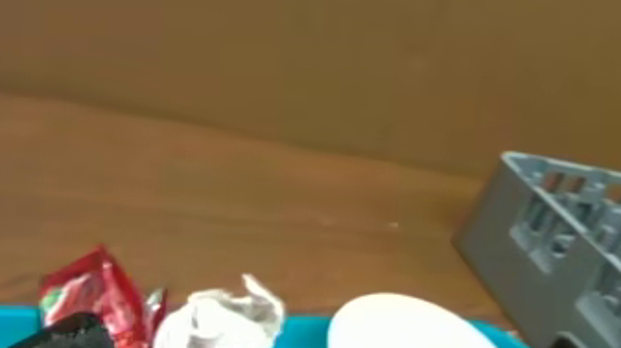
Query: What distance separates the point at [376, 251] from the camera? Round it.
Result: 21 inches
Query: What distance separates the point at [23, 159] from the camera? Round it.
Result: 20 inches
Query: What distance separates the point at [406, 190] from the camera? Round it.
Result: 26 inches
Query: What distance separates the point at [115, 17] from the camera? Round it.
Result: 23 inches
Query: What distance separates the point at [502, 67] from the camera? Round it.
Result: 28 inches
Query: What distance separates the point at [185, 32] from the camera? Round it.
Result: 24 inches
